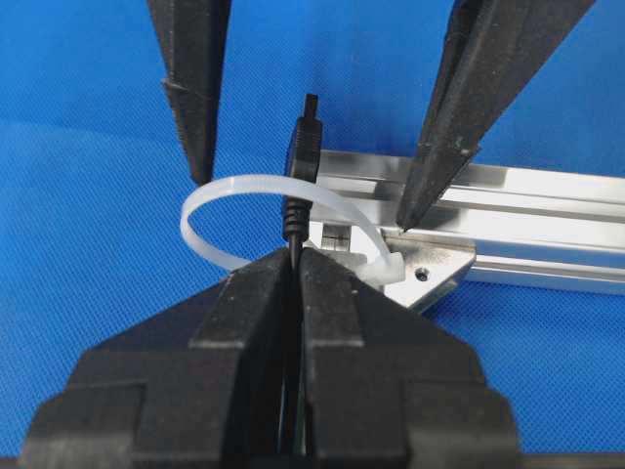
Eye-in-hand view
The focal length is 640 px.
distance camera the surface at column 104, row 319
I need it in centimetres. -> Roughly 21.0cm.
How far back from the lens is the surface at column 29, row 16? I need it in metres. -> Roughly 0.284m.
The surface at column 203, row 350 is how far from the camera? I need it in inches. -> Roughly 3.3in.
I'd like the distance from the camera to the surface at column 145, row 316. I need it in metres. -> Roughly 0.211m.
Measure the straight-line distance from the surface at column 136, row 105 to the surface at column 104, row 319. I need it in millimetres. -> Roughly 95mm.
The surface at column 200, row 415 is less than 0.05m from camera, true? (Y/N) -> N.
